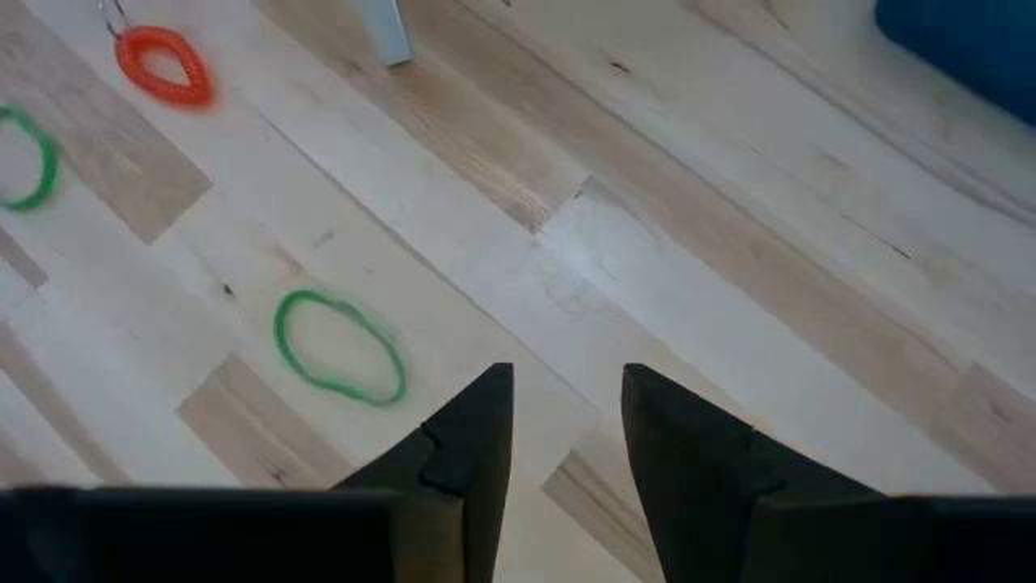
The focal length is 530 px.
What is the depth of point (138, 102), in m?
0.29
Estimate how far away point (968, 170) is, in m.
0.26
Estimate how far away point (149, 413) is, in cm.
25.0
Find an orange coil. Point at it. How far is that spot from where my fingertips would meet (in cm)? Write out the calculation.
Where the fingertips would meet: at (568, 383), depth ≈ 10.9 cm
Orange coil: at (138, 39), depth ≈ 29.5 cm
Forward = object depth - fingertip depth = 29.5 - 10.9 = 18.6 cm
Right of the fingertips ≈ -22.6 cm
Down from the fingertips ≈ -16.3 cm
Distance = √(forward² + right² + down²) = √(18.6² + (-22.6)² + (-16.3)²) = 33.5 cm
